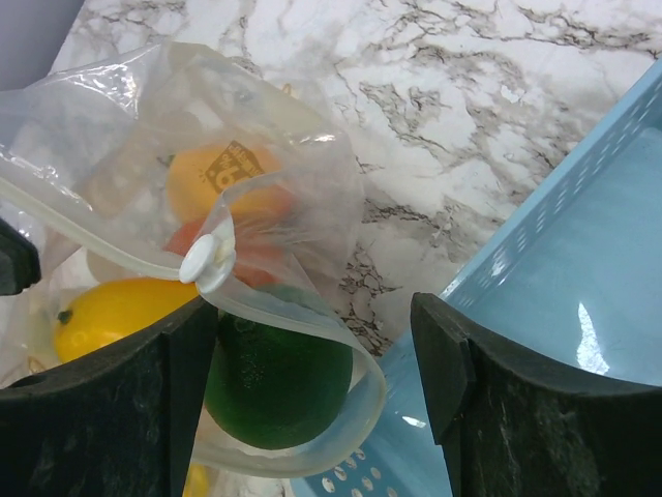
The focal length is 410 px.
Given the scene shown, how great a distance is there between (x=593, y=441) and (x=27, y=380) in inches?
3.72

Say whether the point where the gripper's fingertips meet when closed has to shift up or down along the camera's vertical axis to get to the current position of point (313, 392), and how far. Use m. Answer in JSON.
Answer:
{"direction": "down", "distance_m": 0.034}

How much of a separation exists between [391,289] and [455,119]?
12.9cm

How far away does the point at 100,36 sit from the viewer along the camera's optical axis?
18.30 inches

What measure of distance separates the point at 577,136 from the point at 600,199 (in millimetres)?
44

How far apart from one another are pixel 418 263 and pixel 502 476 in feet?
0.70

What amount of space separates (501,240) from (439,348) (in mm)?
94

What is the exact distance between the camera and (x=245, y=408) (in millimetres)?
143

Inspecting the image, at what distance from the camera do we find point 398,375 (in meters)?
0.26

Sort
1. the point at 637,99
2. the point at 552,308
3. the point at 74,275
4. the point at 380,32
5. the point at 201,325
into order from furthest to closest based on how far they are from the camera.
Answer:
the point at 74,275, the point at 380,32, the point at 552,308, the point at 637,99, the point at 201,325

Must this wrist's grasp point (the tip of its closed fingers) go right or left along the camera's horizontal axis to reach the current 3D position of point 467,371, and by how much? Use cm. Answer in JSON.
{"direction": "right", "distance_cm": 3.7}

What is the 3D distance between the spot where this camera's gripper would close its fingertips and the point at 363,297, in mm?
153

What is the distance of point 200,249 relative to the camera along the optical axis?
109 mm

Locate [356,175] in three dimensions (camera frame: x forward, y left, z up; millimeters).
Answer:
(314, -18, 58)

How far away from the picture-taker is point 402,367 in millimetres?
245

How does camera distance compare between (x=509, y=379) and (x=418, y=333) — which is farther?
(x=418, y=333)

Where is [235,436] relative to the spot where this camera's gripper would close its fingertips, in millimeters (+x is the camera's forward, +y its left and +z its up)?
(1, 29, -51)

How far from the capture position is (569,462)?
59mm

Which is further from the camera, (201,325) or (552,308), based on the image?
(552,308)

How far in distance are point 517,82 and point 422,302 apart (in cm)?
21.6

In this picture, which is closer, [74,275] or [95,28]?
[74,275]

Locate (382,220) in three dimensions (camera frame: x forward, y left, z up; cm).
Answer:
(30.1, -3.6, 2.2)

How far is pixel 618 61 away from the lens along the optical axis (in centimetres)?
25.3

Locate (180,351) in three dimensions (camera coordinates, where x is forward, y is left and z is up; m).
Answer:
(0.109, 0.041, -0.027)

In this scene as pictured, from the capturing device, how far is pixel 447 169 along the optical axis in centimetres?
28.7

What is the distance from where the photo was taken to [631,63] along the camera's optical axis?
0.25 m

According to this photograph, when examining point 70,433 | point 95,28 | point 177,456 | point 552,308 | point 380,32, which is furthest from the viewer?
point 95,28
